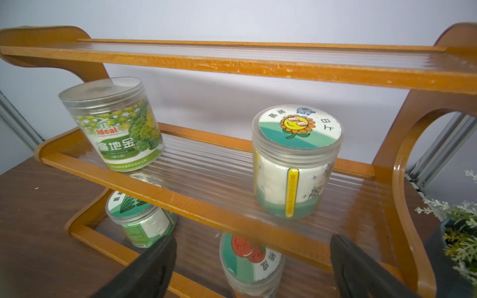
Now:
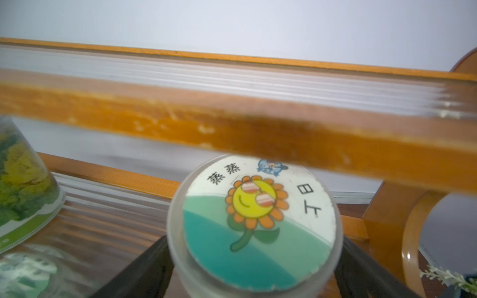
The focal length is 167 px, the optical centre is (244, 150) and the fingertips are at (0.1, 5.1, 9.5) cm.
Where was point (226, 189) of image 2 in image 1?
[279, 120]
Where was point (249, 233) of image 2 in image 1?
[294, 134]
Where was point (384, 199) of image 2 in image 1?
[386, 144]
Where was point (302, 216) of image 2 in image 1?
[323, 130]
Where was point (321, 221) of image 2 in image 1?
[333, 132]
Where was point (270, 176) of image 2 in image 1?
[304, 115]
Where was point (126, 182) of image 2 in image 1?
[199, 137]
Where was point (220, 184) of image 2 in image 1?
[275, 118]
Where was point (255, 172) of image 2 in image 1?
[295, 113]
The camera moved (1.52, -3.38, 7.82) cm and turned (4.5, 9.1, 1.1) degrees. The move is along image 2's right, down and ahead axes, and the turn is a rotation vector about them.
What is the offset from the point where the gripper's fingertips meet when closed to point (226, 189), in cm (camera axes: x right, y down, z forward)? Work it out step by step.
In image 1: (279, 120)
Lens distortion: small, but non-square pixels can throw off triangulation
Depth ≈ 8.6 cm
Right of the camera = (x - centre x) × depth / focal length = (226 - 244) × 8.6 / 167 = -0.9 cm
Down from the camera = (y - centre y) × depth / focal length = (189 - 150) × 8.6 / 167 = 2.0 cm
From the fingertips = (right, down, depth) - fingertips = (-0.9, 2.0, 8.6) - (0.1, 5.1, 9.5) = (-1.0, -3.1, -0.9) cm
Would the fingertips close on that exact spot? no
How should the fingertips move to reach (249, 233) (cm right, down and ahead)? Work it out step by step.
In image 1: (294, 134)
Lens distortion: small, but non-square pixels can throw off triangulation
Depth ≈ 6.9 cm
Right of the camera ≈ 0.2 cm
Down from the camera ≈ 3.2 cm
From the fingertips = (right, down, depth) - fingertips = (0.2, 3.2, 6.9) - (0.1, 5.1, 9.5) = (0.1, -1.9, -2.6) cm
Would the fingertips close on that exact spot? no
